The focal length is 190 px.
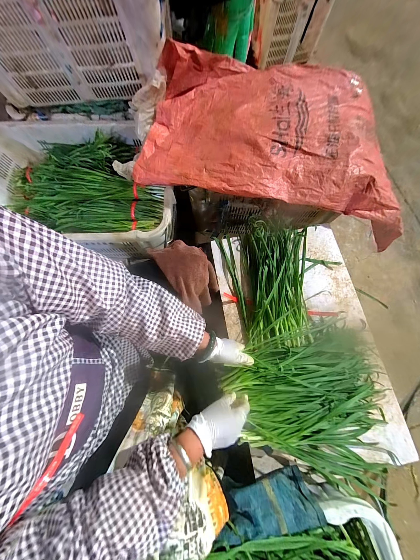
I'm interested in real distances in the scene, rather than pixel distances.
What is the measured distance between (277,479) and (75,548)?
0.397m

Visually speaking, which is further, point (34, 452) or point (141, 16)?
point (141, 16)

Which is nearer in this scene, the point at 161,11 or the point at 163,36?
the point at 161,11

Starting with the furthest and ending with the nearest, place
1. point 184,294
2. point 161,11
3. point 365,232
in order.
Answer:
point 365,232 > point 161,11 > point 184,294

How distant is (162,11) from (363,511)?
121.6cm

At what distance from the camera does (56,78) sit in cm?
61.9

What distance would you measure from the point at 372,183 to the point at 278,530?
2.974 ft

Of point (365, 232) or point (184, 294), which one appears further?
point (365, 232)

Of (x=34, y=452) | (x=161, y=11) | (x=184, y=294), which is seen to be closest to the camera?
(x=34, y=452)

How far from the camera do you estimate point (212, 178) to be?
1.917 feet

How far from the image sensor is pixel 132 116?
672mm

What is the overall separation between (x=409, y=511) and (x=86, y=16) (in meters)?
1.811

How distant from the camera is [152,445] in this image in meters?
0.328

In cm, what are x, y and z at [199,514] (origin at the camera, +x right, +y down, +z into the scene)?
(-1.8, 42.1, 35.0)

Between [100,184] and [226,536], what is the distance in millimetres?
986

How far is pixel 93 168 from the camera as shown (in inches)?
27.72

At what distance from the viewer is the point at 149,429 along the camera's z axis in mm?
435

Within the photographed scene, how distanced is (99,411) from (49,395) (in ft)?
0.515

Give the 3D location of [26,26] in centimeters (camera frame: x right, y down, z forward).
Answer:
(-45.4, -62.9, 48.2)

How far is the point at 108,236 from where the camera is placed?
0.583 meters

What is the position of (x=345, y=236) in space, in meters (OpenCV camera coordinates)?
(0.729, -0.232, 1.049)

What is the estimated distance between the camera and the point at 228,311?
585 mm

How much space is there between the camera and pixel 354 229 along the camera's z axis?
105.8cm
